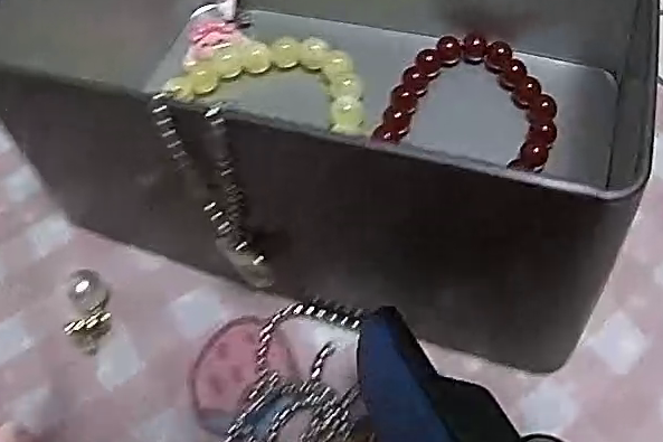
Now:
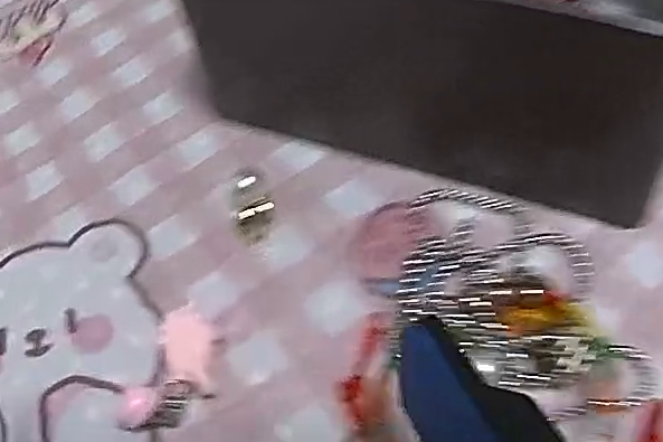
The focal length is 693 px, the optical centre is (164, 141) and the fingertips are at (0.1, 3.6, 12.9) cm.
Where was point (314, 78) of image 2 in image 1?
[149, 191]
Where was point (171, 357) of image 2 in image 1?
out of view
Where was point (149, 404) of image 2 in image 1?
out of view
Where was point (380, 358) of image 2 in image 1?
out of view
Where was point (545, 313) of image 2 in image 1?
out of view
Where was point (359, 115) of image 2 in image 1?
[199, 224]
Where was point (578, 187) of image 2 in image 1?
[467, 326]
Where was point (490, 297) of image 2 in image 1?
out of view
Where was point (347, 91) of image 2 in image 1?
[178, 199]
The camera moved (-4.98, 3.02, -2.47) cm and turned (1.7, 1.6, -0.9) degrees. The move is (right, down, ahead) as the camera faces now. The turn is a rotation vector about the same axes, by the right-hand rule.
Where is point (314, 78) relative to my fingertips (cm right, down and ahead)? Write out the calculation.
Match in image 1: (149, 191)
Lens distortion: small
Corrected for the turn = (149, 191) rotated by (-1.7, -1.6, 0.9) degrees = (129, 211)
Parallax in x = 129 - 314 = -185 px
Pixels from centre = 129 - 164 = -35 px
Depth = (focal length * move right - pixels from centre * move ahead) / parallax = (693 * (-4.98) - (-35) * (-2.47)) / (-185) = (-3451.14 - 86.45) / (-185) = -3537.59 / (-185) = 19.1 cm
Right of the camera = (x - centre x) * depth / focal length = (314 - 164) * 19.1 / 693 = 4.1 cm
Down from the camera = (y - centre y) * depth / focal length = (78 - 141) * 19.1 / 693 = -1.7 cm
From the fingertips = (right, down, depth) - fingertips = (4.1, -1.7, 19.1) - (0.1, 3.6, 12.9) = (4.0, -5.3, 6.2) cm
Would closing now pinch that exact spot? no
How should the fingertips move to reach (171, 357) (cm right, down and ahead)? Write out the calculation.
Match in image 1: out of view, so can't triangulate
Depth by eye ≈ 17.4 cm
Right of the camera ≈ 0.2 cm
Down from the camera ≈ 5.6 cm
From the fingertips = (right, down, depth) - fingertips = (0.2, 5.6, 17.4) - (0.1, 3.6, 12.9) = (0.1, 2.0, 4.5) cm
Would closing now pinch that exact spot? no
